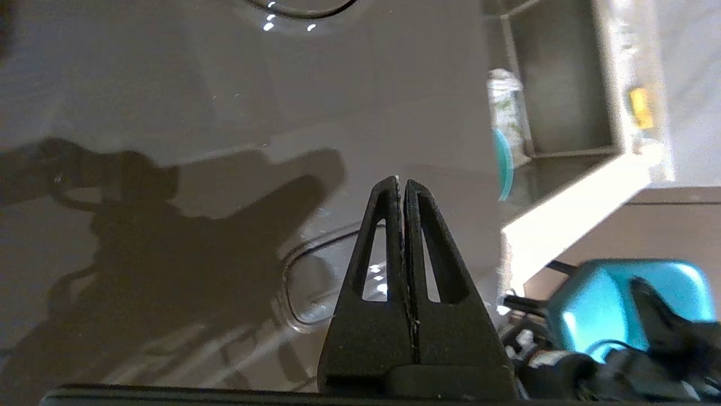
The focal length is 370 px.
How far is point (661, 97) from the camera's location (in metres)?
0.797

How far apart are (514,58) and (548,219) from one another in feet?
1.624

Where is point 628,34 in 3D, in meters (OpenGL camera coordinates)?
(0.607, 0.395, -0.811)

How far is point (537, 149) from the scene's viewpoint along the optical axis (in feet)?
2.902

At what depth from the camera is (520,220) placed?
1.855ft

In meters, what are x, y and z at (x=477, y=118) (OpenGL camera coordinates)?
(0.072, 0.056, -0.224)

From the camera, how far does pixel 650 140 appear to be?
790 mm

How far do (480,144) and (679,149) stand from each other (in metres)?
0.876

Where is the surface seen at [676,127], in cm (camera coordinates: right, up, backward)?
(70.6, 18.2, -80.2)

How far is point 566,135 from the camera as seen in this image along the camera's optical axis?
83.4 cm

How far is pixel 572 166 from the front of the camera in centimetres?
74.0

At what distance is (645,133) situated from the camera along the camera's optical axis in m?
0.791

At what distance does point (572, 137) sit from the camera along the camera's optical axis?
829mm

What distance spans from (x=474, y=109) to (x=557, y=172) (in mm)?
593

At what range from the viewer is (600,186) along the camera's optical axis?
683 millimetres

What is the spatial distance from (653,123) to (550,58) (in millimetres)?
267
